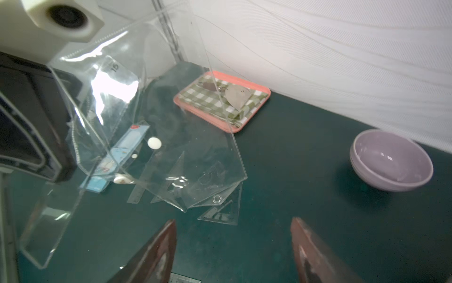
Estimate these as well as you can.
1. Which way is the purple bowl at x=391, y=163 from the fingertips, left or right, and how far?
Best guess: 0.333 m right.
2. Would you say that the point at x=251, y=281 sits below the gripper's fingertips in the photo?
Yes.
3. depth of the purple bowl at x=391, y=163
Depth: 0.331 m.
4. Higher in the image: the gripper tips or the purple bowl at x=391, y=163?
The purple bowl at x=391, y=163 is higher in the image.
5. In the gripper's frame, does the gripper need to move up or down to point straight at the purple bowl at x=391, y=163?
It's down.
